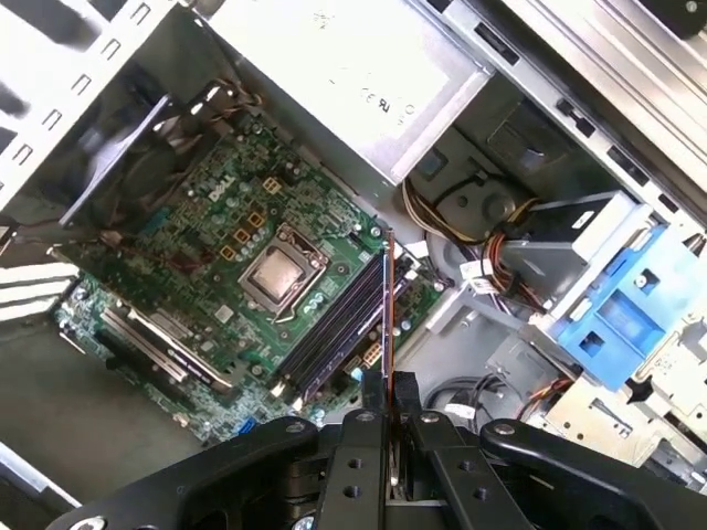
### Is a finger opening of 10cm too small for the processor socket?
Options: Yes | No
No

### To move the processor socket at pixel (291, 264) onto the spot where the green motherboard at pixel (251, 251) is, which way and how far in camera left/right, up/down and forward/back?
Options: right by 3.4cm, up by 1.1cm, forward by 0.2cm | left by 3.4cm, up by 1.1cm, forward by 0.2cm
left by 3.4cm, up by 1.1cm, forward by 0.2cm

